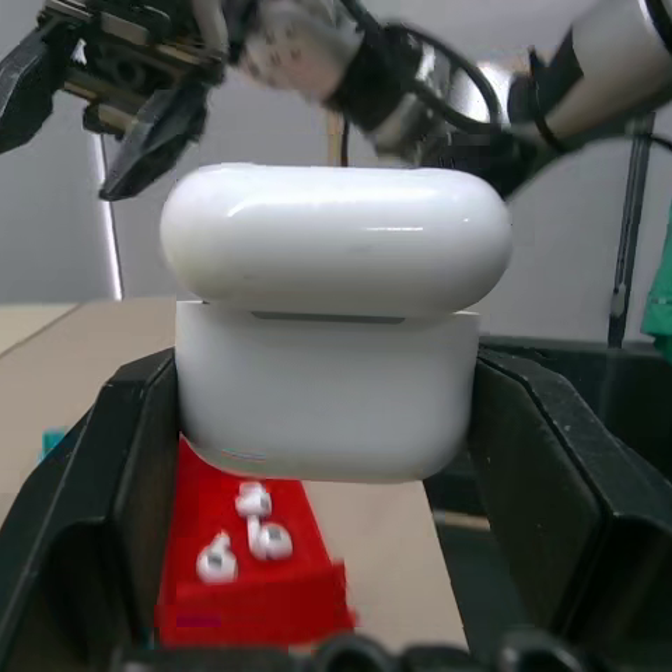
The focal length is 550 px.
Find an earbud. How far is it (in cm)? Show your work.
Position in the image: (217, 566)
Opposite edges: (197, 562), (232, 555)
Apparent size = sqrt((232 - 197)^2 + (562 - 555)^2) = 36 px
True size: about 1.5 cm
Depth = focal length * true size / apparent size = 550 * 1.5 / 36 = 22.9 cm
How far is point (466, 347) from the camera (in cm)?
8.7
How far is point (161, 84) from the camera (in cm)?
21.4
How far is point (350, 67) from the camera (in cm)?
31.0
